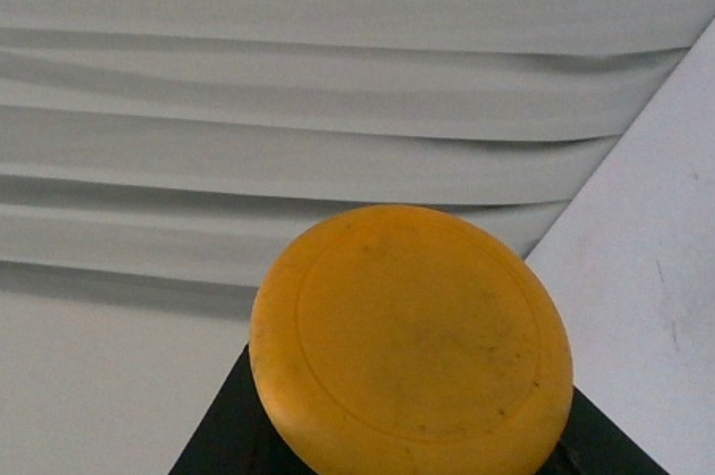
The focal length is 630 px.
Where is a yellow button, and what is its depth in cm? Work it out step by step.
Position in the image: (412, 366)
Edge pixels: (251, 359), (569, 359)
Span in the image = 569 - 251 = 318 px
Real span ≈ 3.5 cm
Depth = focal length × real span / span in the image = 630 × 3.5 / 318 = 6.9 cm
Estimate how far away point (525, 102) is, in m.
0.511
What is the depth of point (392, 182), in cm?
61.2
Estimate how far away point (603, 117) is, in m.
0.535
